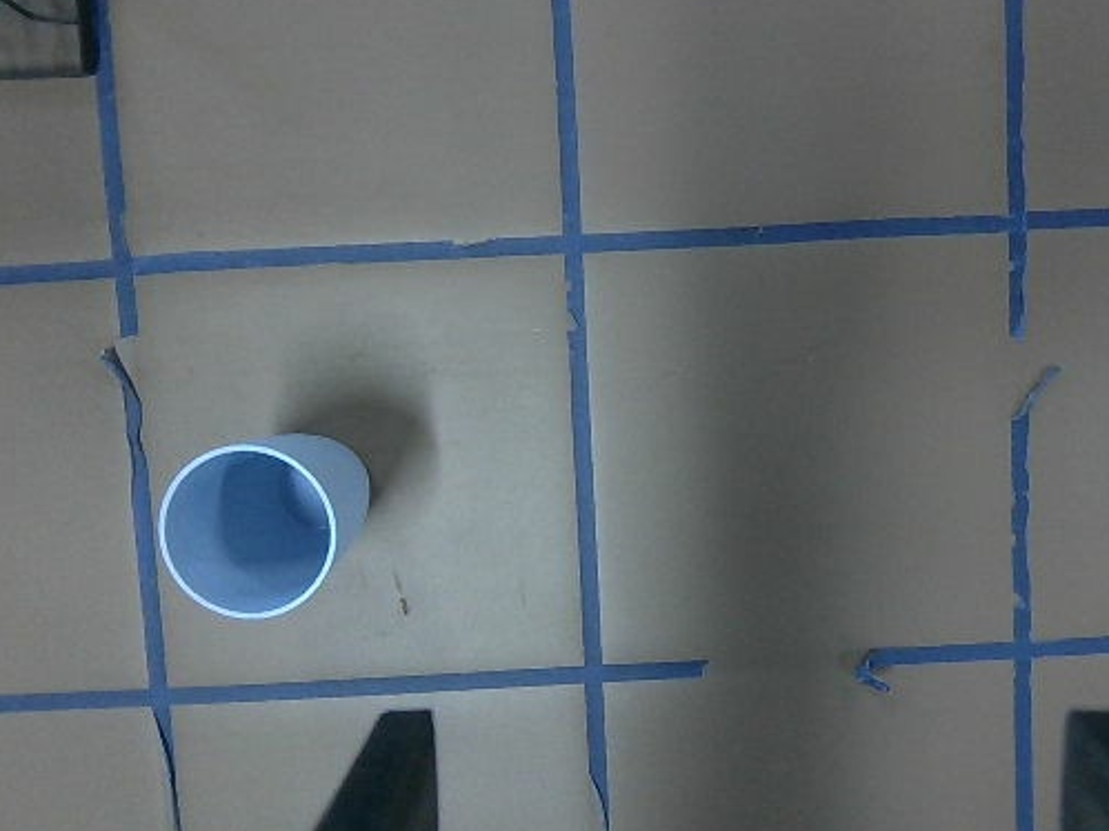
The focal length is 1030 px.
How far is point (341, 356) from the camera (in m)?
0.559
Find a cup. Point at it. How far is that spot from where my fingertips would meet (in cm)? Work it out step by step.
Where the fingertips would meet: pixel (741, 734), depth ~ 16.0 cm
Cup: pixel (258, 518), depth ~ 54.4 cm
Forward = object depth - fingertip depth = 54.4 - 16.0 = 38.4 cm
Right of the fingertips ~ -22.7 cm
Down from the fingertips ~ 2.5 cm
Straight-line distance = sqrt(forward**2 + right**2 + down**2) = sqrt(38.4**2 + (-22.7)**2 + 2.5**2) = 44.7 cm
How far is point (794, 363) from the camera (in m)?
0.563
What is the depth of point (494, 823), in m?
0.582
